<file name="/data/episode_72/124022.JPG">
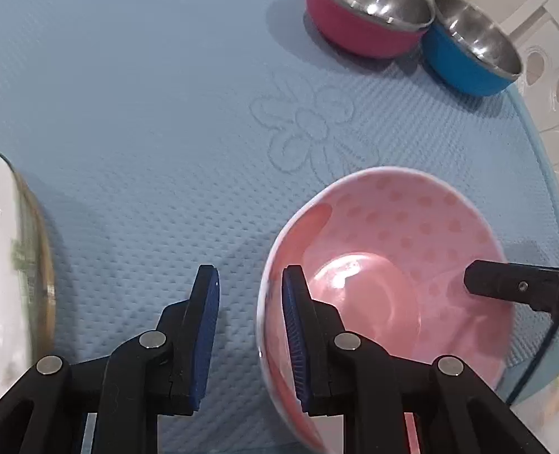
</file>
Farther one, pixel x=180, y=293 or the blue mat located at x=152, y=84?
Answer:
the blue mat located at x=152, y=84
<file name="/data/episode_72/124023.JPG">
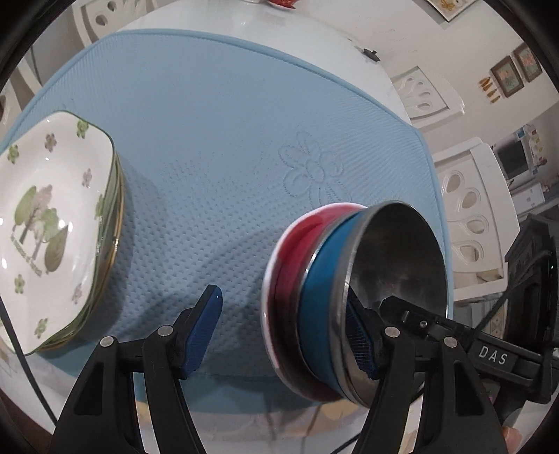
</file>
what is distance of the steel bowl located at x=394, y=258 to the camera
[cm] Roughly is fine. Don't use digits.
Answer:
fourteen centimetres
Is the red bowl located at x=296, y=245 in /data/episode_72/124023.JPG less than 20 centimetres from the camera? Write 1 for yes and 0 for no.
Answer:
1
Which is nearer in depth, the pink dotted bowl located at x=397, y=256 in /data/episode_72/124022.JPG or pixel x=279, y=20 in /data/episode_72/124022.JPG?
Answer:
the pink dotted bowl located at x=397, y=256 in /data/episode_72/124022.JPG
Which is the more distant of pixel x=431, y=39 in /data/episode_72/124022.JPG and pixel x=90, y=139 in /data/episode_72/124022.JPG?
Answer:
pixel x=431, y=39 in /data/episode_72/124022.JPG
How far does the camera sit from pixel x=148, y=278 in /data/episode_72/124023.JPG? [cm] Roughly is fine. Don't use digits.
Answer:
fourteen centimetres
